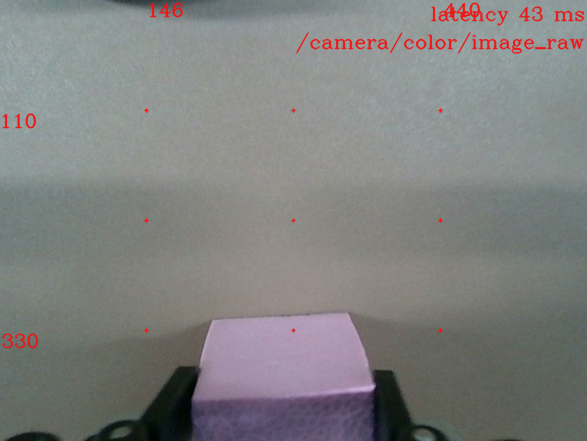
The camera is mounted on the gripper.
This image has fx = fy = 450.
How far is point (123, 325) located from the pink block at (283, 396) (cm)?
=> 9.0
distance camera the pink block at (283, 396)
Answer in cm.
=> 13.0
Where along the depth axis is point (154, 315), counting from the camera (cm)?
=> 18.9
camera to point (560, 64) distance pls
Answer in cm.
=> 18.1
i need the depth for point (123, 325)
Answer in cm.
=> 18.9
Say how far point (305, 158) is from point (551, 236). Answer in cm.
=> 11.3
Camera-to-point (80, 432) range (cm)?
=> 19.5
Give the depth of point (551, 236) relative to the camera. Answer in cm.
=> 19.1
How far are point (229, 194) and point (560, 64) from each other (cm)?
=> 14.6
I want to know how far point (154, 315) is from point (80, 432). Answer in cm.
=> 6.2
